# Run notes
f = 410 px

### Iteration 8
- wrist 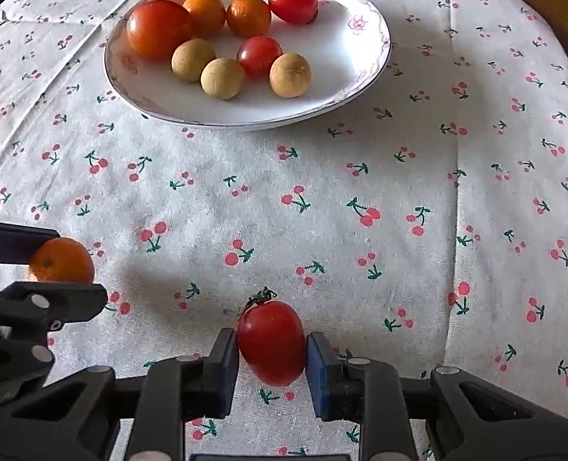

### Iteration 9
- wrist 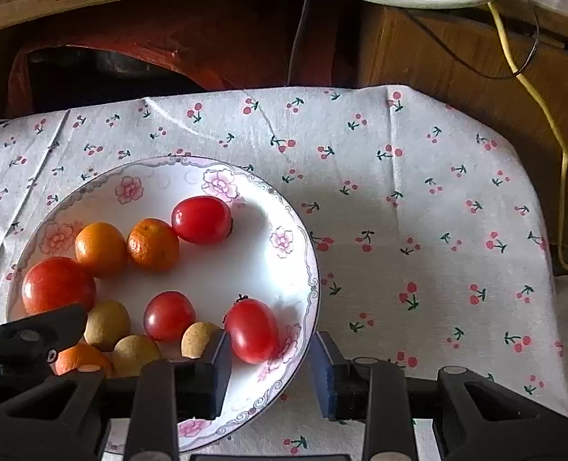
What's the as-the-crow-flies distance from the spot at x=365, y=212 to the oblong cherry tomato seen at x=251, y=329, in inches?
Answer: 4.8 inches.
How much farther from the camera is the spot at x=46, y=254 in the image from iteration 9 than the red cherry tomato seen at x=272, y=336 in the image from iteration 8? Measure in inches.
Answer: 3.6 inches.
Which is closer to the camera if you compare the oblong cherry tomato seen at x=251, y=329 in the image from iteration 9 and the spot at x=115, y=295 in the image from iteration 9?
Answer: The oblong cherry tomato seen at x=251, y=329 in the image from iteration 9.
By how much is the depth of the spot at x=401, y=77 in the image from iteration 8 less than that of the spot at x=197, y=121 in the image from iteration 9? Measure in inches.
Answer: 2.2 inches.
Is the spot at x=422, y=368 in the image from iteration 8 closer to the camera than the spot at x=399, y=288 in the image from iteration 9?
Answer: Yes.
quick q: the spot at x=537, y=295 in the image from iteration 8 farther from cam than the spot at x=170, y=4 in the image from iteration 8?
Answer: No.
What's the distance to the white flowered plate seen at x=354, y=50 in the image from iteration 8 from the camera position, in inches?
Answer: 10.0 inches.
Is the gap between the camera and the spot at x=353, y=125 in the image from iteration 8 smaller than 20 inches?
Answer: Yes.
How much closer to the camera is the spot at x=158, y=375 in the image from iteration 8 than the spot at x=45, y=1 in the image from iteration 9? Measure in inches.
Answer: 5.7 inches.
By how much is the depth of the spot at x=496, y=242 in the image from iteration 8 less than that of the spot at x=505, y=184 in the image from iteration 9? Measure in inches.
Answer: 2.9 inches.
